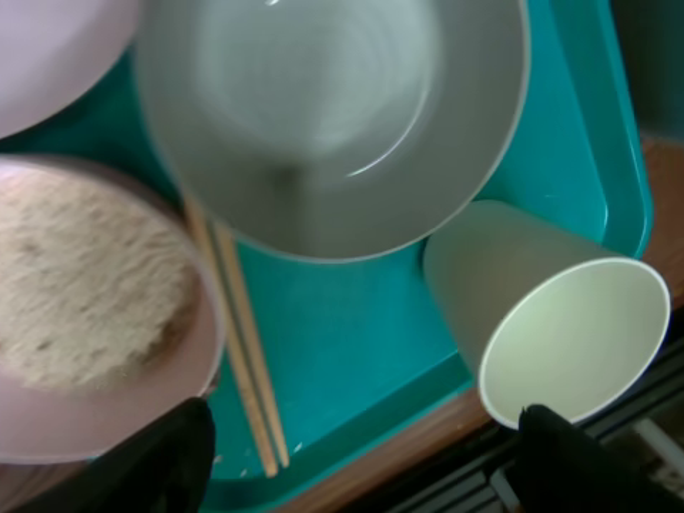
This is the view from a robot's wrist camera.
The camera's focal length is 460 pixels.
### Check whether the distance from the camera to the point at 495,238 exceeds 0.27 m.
no

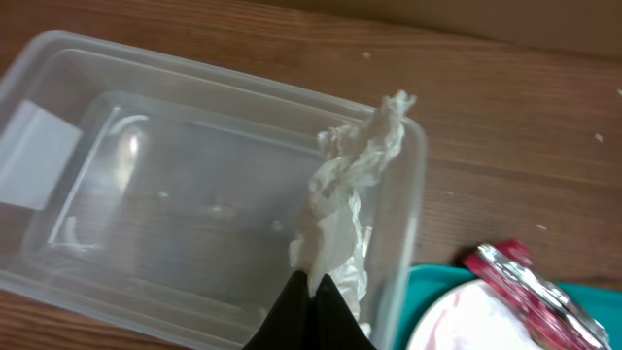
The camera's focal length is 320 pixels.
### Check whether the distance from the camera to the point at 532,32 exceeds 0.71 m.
no

